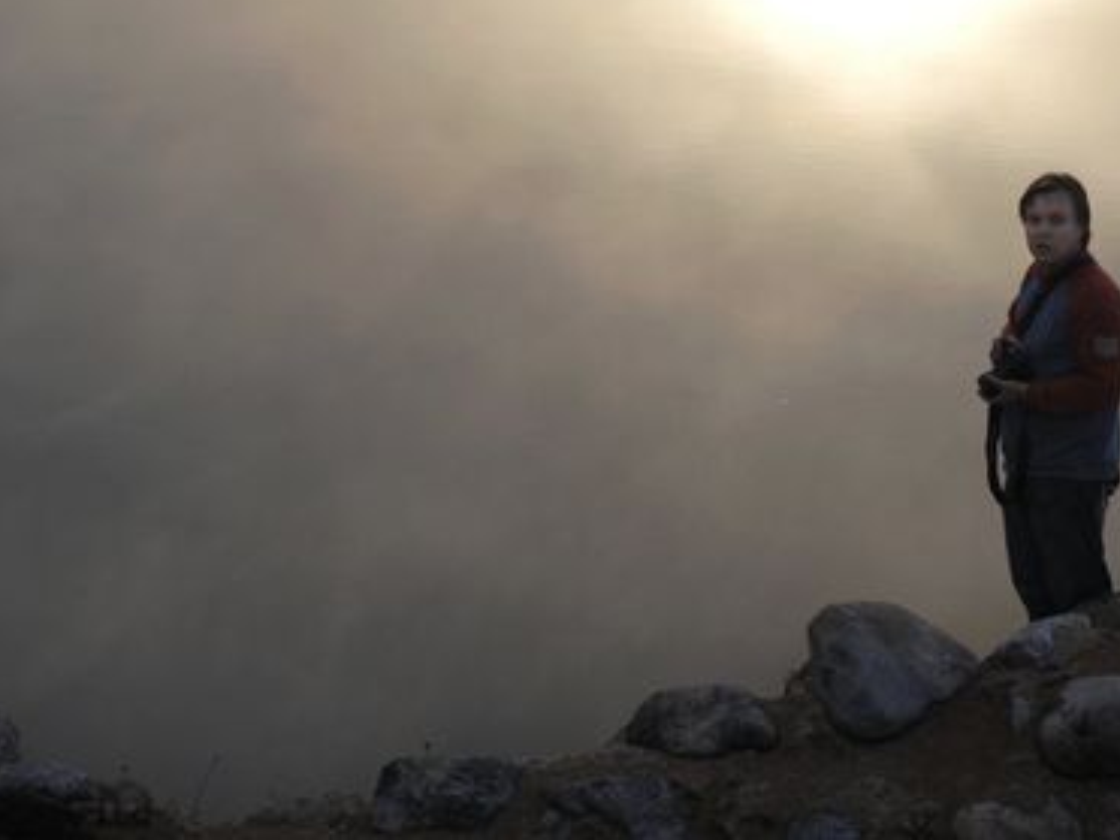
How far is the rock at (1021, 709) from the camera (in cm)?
723.0
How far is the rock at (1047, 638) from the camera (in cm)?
759.4
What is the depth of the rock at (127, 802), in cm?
752.7
